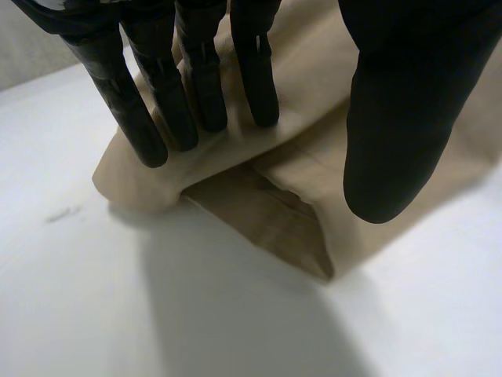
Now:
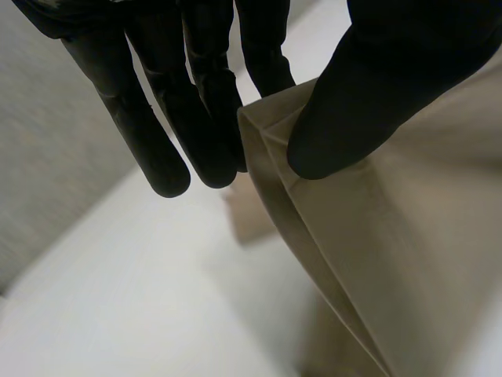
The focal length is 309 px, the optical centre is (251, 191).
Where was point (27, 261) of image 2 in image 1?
[6, 81]
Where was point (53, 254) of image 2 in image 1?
[35, 85]
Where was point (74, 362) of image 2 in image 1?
[13, 177]
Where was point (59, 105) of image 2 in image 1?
out of view
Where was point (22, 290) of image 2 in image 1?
out of view
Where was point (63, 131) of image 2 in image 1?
out of view
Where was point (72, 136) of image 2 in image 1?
out of view
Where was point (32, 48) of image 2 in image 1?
out of view
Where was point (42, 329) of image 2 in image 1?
out of view
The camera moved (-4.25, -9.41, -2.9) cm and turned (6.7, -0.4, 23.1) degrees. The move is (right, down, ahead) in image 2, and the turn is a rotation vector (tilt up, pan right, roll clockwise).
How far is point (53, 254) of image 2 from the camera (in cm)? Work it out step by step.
Match in image 1: (35, 85)
Lens distortion: small
With the camera's turn undone = (35, 85) rotated by (-6.7, 0.4, -23.1) degrees = (25, 213)
Disparity in y = 213 - 254 = -41 px
Pixels from centre = 213 - 191 = 22 px
Depth = (focal length × move down - pixels from centre × move ahead) / disparity = (309 × (-9.41) - 22 × (-2.9)) / (-41) = (-2907.69 - (-63.8)) / (-41) = -2843.89 / (-41) = 69.4 cm
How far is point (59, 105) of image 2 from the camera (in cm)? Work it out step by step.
Match in image 1: out of view, so can't triangulate
Estimated depth ≈ 63.5 cm
